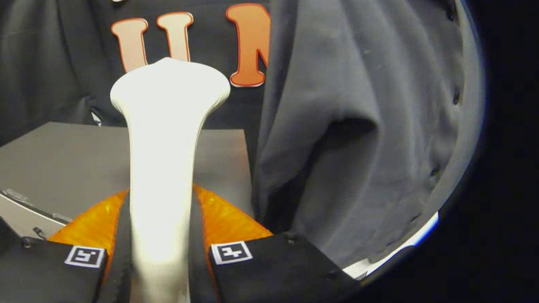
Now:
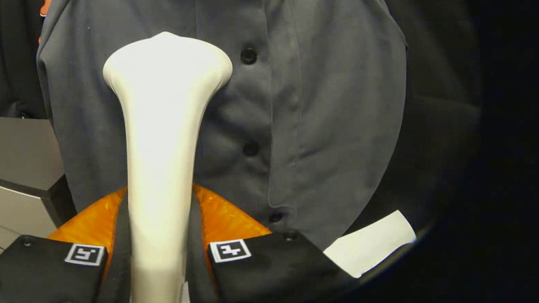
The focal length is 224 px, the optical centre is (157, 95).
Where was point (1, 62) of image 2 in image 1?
[65, 54]
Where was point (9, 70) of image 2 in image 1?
[76, 63]
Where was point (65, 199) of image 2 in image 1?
hidden
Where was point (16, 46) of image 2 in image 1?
[83, 35]
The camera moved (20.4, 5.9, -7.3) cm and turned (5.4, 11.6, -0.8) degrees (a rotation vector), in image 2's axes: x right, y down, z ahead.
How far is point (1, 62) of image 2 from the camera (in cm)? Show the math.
Match in image 1: (65, 54)
Lens distortion: too large to triangulate
Depth ≈ 97.8 cm
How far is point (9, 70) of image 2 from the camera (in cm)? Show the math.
Match in image 1: (76, 63)
Lens distortion: too large to triangulate
Depth ≈ 100.9 cm
